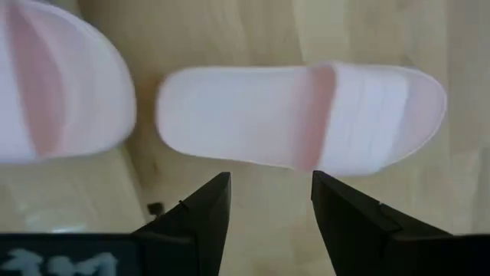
How far must the fingertips go to be at the pink strap near 371,91? 0.138 m.
